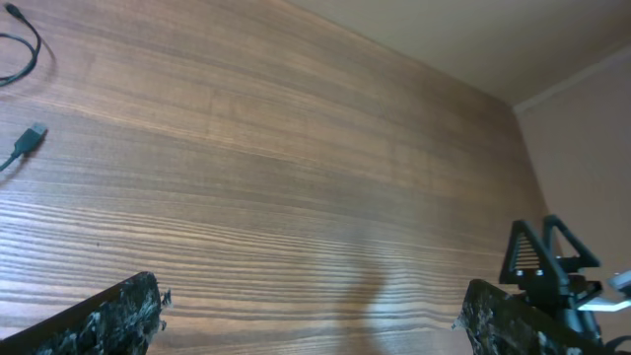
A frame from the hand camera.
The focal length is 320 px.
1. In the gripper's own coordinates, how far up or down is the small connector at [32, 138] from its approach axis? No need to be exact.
down 5 centimeters
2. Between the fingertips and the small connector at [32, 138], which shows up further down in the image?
the fingertips
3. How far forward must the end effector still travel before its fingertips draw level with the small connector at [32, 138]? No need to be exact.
28 centimeters
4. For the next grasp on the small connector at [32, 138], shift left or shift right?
left
